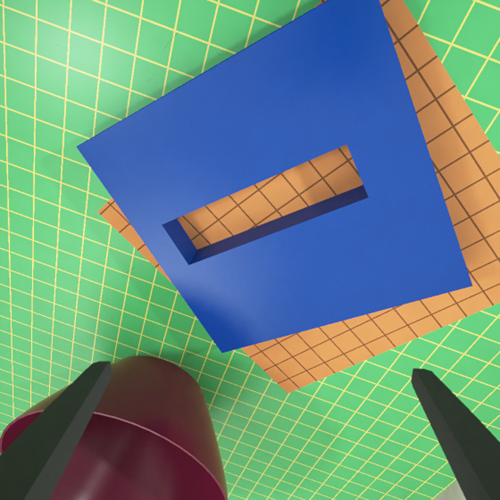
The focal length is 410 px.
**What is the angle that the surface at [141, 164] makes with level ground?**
About 0 degrees

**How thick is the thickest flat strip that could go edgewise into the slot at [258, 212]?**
About 0.040 meters

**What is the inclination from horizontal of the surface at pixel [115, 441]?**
About 62 degrees

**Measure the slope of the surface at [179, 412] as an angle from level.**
About 65 degrees

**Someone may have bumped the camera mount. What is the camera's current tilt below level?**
About 57 degrees

